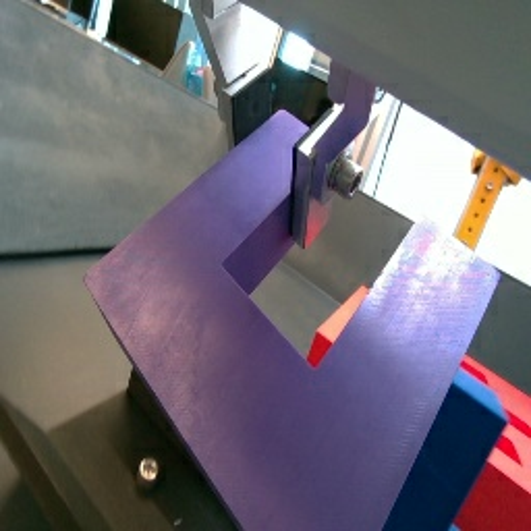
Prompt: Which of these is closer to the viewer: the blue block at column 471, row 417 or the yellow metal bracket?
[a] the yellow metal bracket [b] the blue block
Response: b

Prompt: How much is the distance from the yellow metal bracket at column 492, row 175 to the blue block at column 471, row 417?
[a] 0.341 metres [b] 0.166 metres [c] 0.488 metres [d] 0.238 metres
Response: c

